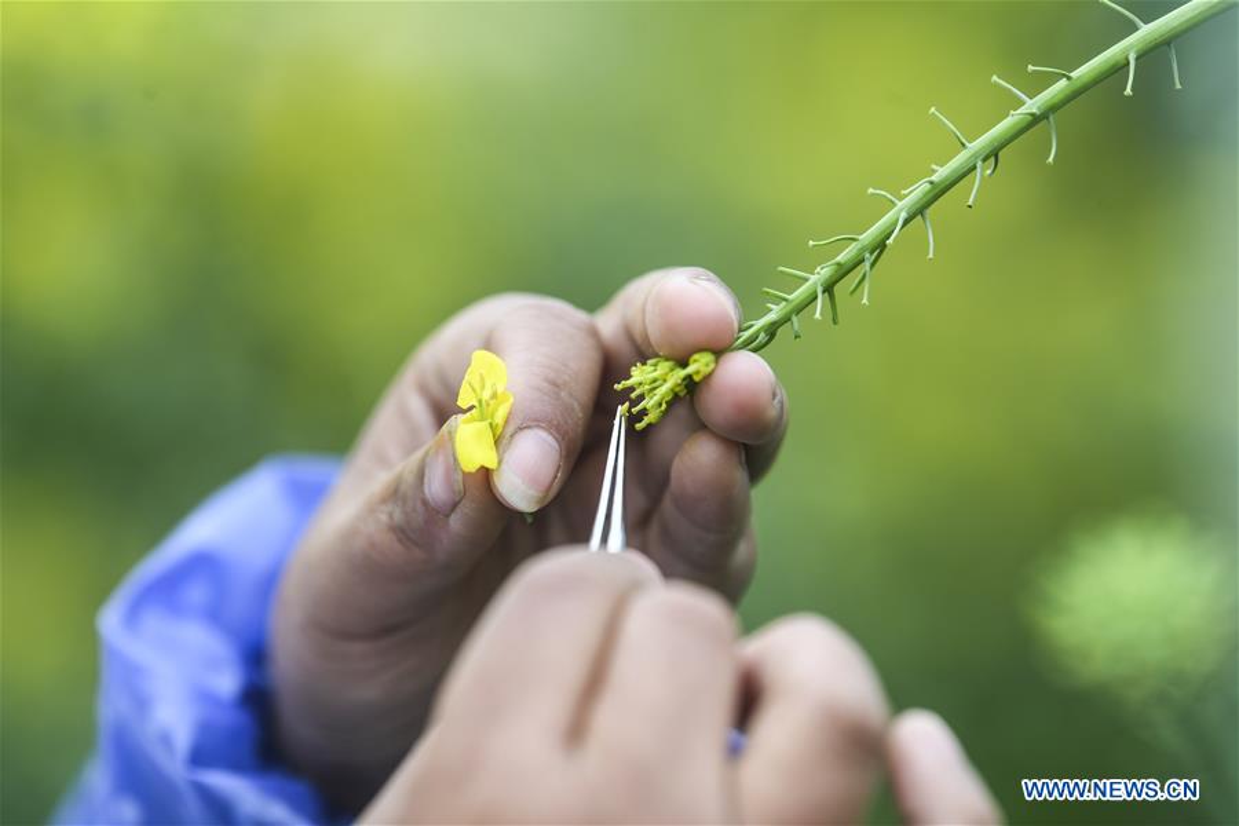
The spot at (350,679) lies at a distance from the yellow rapeseed flower @ (482,412) of about 5.0 inches.
The distance from the camera to the yellow rapeseed flower is 11.1 inches.
In this image, the depth of the spot at (350,679) is roughly 15.2 inches.
The distance from the camera to the spot at (726,474) is 12.2 inches.
